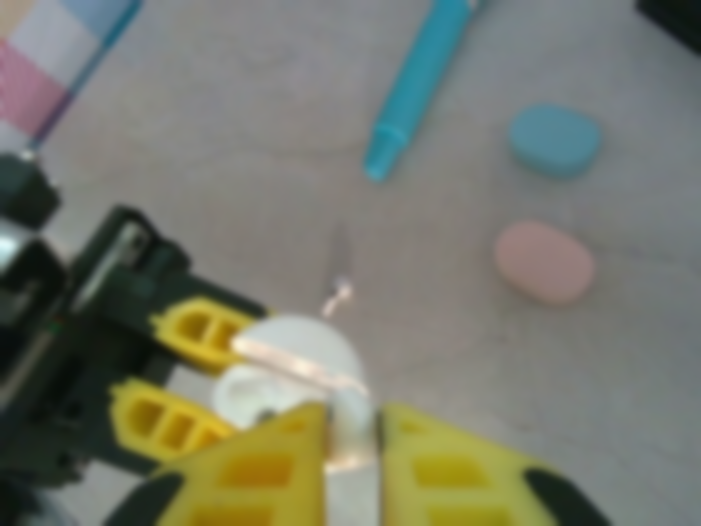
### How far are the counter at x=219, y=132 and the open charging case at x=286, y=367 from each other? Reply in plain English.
They're about 37.0cm apart.

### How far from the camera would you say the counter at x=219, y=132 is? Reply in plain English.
Estimated at 44.9cm.

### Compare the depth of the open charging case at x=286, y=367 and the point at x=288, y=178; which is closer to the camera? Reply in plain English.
The open charging case at x=286, y=367 is nearer.

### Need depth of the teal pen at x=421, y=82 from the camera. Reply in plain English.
The camera is 34.2cm from the teal pen at x=421, y=82.

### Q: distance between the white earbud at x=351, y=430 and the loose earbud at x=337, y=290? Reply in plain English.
23.4cm or so.

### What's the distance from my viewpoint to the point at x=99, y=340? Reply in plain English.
Around 15.0cm.

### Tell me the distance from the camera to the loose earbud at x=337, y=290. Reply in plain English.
31.9cm.

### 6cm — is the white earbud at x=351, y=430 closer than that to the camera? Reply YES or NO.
NO.

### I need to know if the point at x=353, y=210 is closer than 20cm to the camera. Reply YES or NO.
NO.

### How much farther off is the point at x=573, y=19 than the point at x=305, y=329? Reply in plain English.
The point at x=573, y=19 is farther by 20.7cm.

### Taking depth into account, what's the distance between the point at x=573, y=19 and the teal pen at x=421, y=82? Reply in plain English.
I get 13.6cm.

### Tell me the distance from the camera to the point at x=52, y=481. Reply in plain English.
About 15.1cm.

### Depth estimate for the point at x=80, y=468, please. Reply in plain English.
The point at x=80, y=468 sits about 16.4cm away.

